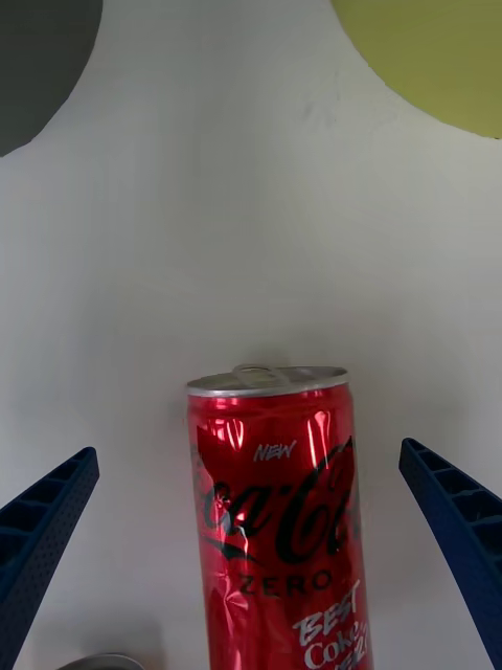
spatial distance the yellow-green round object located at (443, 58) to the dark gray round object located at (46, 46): 13.4 centimeters.
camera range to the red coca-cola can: 10.7 centimeters.
